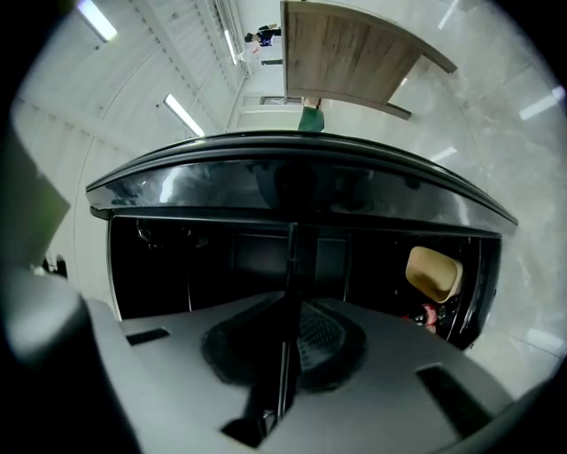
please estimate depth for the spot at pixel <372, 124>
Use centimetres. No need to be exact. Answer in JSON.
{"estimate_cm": 87}
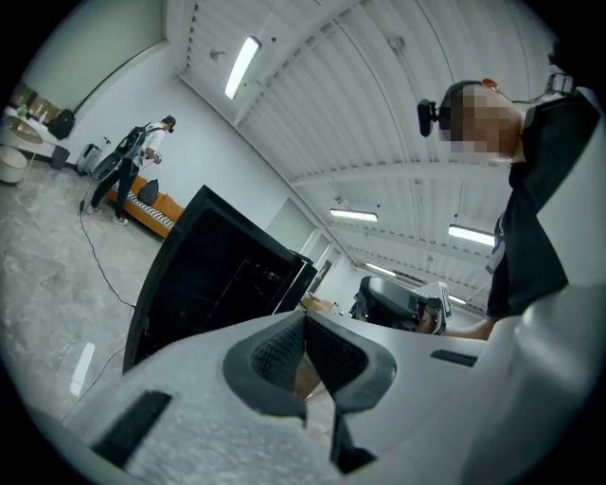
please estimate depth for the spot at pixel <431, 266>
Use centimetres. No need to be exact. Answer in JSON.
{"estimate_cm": 301}
